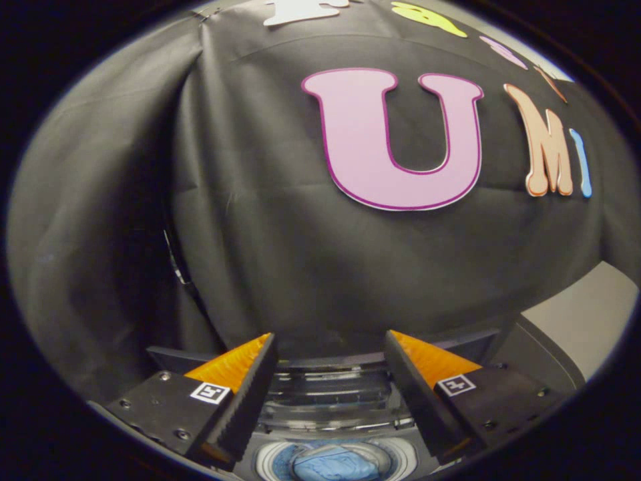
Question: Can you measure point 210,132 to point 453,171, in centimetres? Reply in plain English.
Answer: The direct distance between point 210,132 and point 453,171 works out to 39.9 centimetres.

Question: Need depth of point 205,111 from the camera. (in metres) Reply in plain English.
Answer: Looking through the camera, point 205,111 is about 0.258 metres away.

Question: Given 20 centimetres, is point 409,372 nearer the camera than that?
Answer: yes

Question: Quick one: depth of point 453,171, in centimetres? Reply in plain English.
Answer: Looking through the camera, point 453,171 is about 29.6 centimetres away.

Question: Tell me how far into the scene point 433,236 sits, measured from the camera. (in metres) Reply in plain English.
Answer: Point 433,236 sits 0.344 metres from the camera.

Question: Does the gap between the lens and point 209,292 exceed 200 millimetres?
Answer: yes

